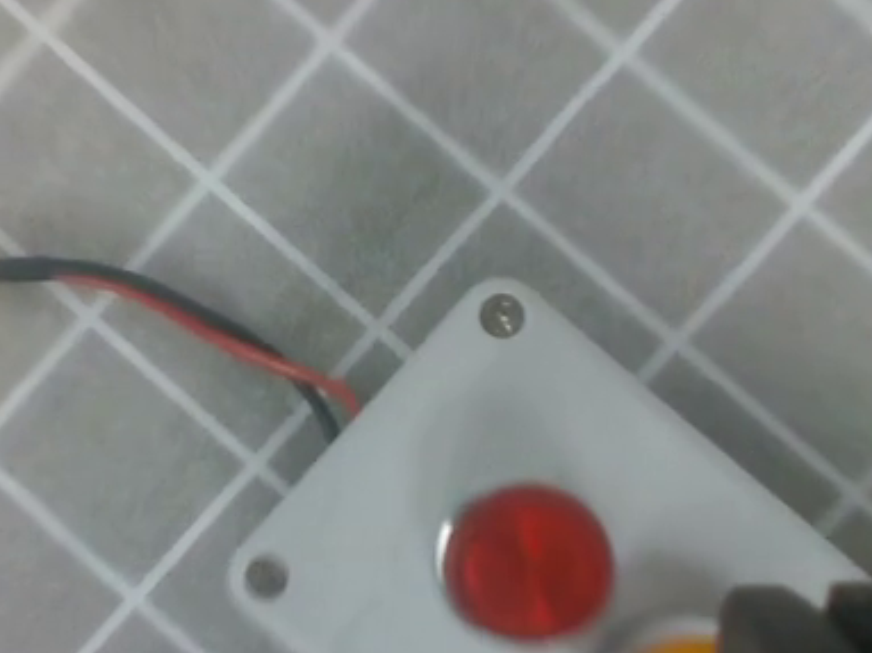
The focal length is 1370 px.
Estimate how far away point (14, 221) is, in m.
0.280
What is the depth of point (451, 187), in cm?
27.4
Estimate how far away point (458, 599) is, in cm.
21.3
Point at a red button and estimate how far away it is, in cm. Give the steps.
Position in the image: (524, 558)
Endpoints: (442, 561), (613, 561)
Size in pixels = 613 − 442 = 171 px
Physical size ≈ 2.6 cm
Depth = focal length × physical size / size in pixels = 1370 × 2.6 / 171 = 20.8 cm
